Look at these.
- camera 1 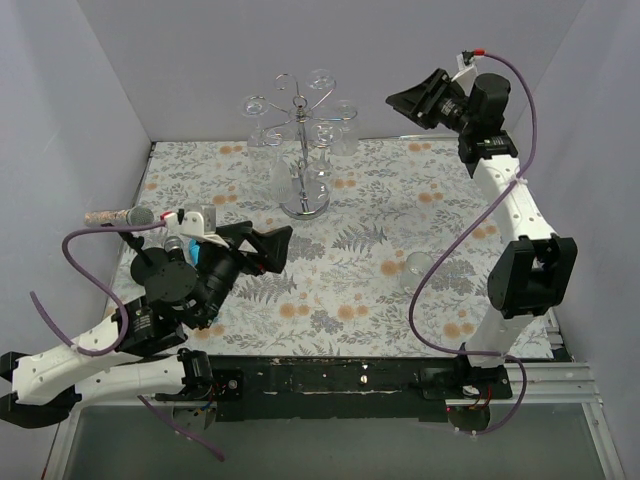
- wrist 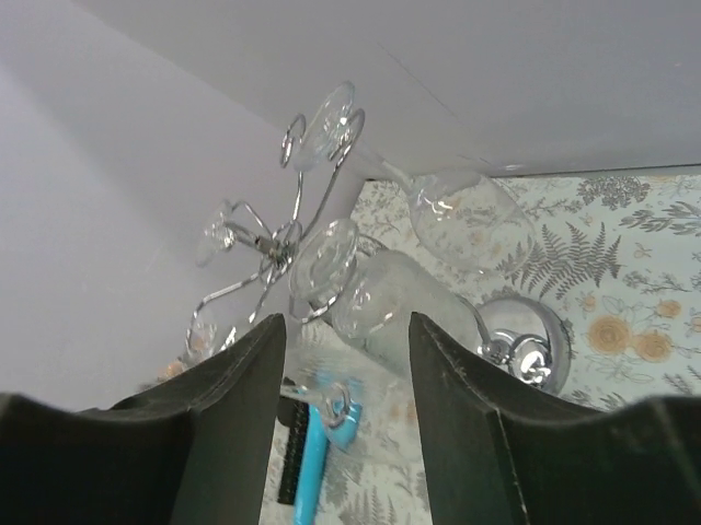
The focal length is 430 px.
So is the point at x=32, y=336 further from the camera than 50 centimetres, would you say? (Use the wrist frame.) Yes
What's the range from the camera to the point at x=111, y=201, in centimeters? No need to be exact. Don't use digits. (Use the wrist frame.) Seventy-four centimetres
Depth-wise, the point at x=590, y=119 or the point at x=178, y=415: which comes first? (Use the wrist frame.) The point at x=178, y=415
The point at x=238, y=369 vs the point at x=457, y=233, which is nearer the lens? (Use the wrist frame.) The point at x=238, y=369
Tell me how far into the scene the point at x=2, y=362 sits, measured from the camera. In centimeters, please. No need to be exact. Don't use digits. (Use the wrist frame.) Seventy centimetres
